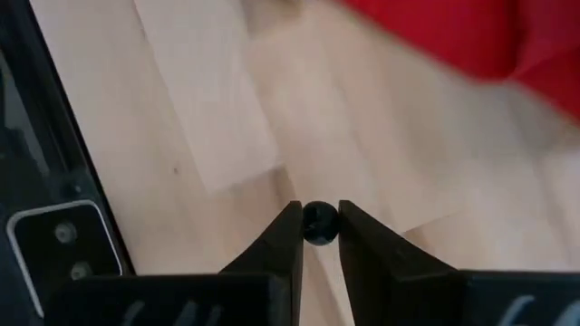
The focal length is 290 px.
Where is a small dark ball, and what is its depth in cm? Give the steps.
Location: (319, 212)
Edges: (321, 201), (321, 244)
Apparent size = 244 − 201 = 43 px
True size ≈ 1.5 cm
Distance = focal length × true size / apparent size = 290 × 1.5 / 43 = 10.1 cm
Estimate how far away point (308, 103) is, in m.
0.150
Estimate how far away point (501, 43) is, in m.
0.147
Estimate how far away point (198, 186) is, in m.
0.150
